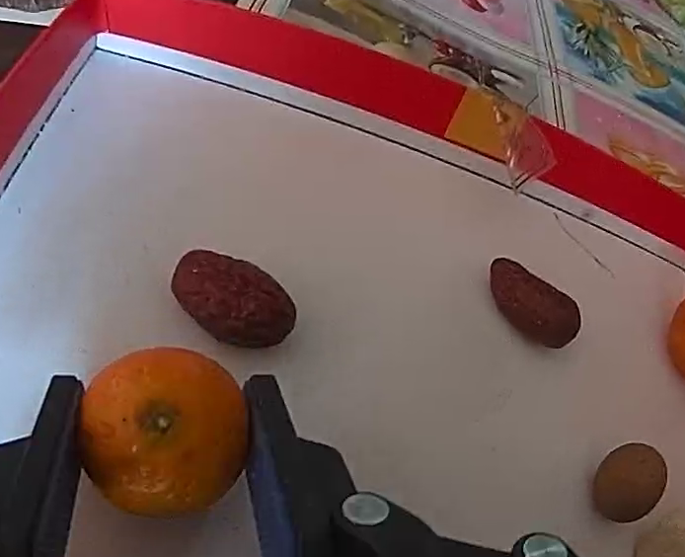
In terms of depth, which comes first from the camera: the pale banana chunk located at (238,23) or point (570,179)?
not visible
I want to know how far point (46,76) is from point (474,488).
16.3 cm
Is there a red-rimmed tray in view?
yes
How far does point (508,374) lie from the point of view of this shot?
17.1 cm
